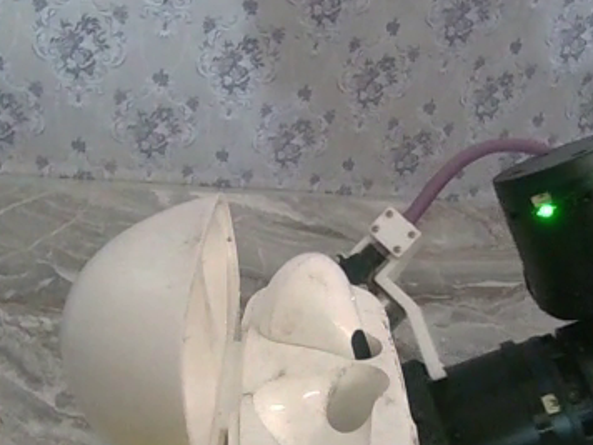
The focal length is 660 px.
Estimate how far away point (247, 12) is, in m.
0.482
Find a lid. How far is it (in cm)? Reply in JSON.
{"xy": [152, 307], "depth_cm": 6.6}
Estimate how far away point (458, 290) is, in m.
0.520
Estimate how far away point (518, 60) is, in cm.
56.5
